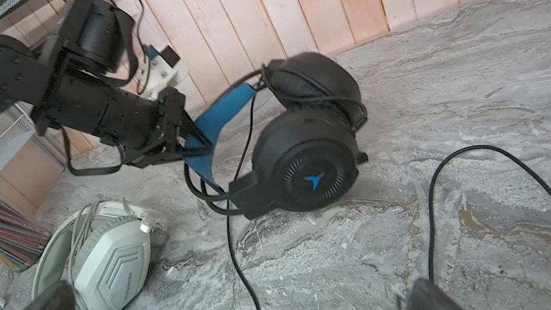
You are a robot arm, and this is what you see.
Which way along the left-right axis of the frame is the hand from the black headset located at <306, 170>?
Answer: Left
In this photo, with respect to the black headset located at <306, 170>, does the white headset located at <114, 269> appear left or right?
Answer: Left
If the robot picked up the black headset located at <306, 170>, which way would it have to carry it in the image to reach the white headset located at <114, 269>, down or up?
Answer: Down
